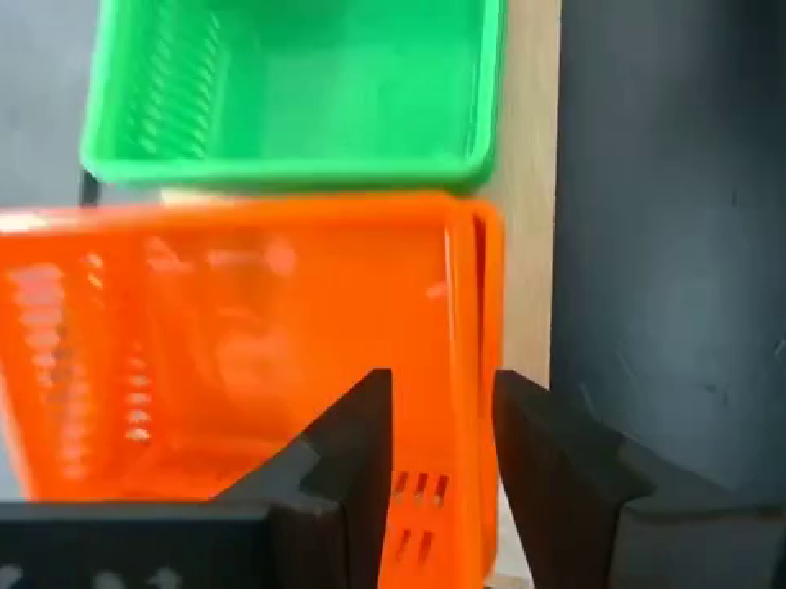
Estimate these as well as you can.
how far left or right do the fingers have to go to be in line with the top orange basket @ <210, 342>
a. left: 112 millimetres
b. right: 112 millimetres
a
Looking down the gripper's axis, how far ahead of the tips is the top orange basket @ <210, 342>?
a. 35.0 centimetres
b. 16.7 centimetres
b
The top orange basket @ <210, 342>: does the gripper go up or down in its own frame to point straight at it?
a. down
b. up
a
